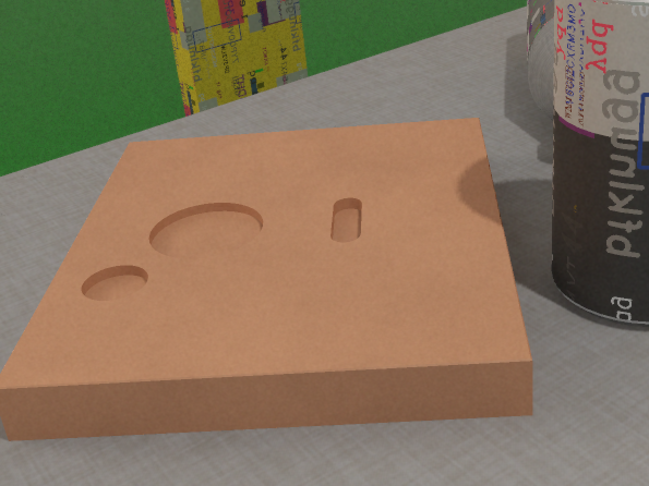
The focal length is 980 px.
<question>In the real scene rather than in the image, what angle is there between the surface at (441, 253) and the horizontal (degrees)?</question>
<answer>About 0 degrees.</answer>
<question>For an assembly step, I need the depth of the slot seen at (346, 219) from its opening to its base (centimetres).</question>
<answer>About 0.5 cm.</answer>
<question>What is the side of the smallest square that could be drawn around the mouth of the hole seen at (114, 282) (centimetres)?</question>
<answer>About 2.5 cm.</answer>
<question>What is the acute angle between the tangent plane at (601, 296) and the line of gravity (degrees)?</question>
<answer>About 0 degrees.</answer>
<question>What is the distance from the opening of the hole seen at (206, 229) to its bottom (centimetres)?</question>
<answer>About 0.4 cm.</answer>
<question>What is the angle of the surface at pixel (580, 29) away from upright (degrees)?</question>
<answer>About 0 degrees.</answer>
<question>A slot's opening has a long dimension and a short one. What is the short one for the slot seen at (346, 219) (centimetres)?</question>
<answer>About 1.2 cm.</answer>
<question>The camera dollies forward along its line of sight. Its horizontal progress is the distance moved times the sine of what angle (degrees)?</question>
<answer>About 61 degrees.</answer>
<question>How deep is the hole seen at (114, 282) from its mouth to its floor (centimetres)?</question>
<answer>About 0.4 cm.</answer>
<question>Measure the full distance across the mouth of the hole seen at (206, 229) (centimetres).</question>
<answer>About 4.6 cm.</answer>
